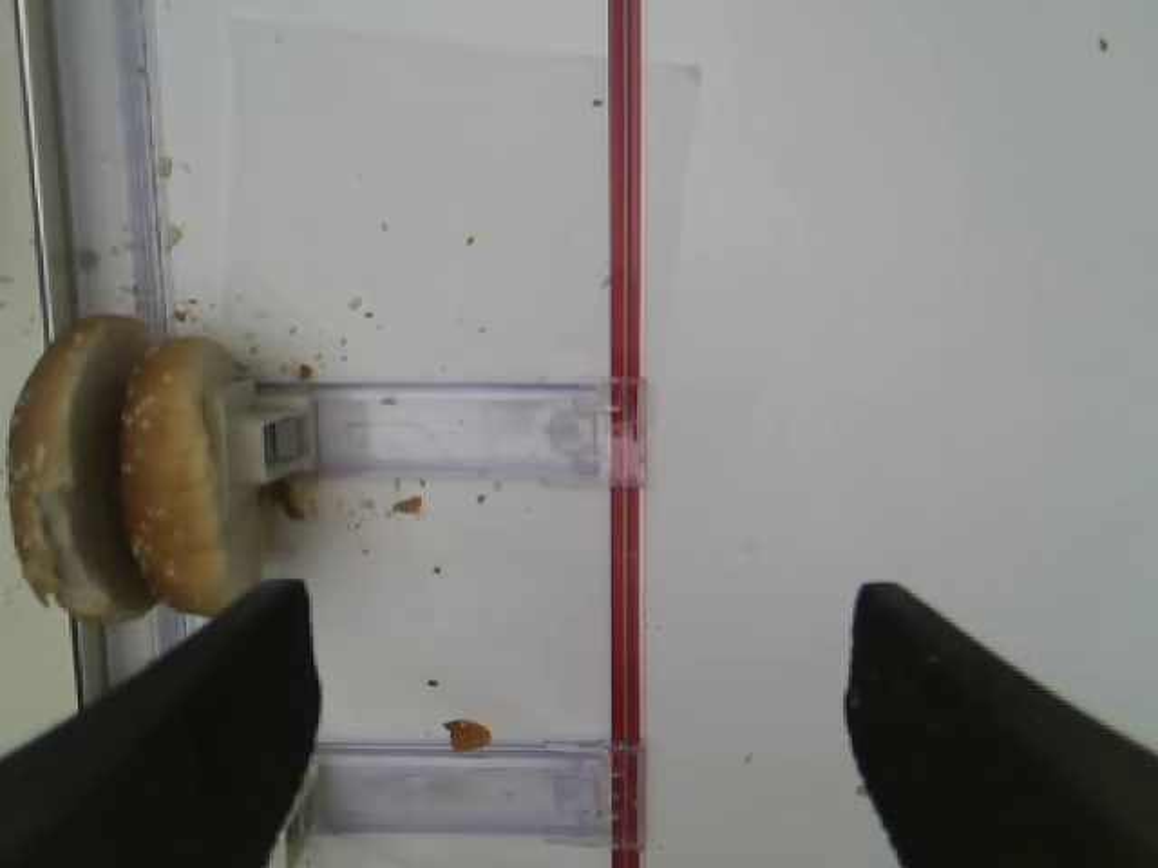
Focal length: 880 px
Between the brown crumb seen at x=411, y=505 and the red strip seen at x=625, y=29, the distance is 177 mm.
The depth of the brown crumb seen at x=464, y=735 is 324 mm.
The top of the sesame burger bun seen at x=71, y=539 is 94 mm above the table.
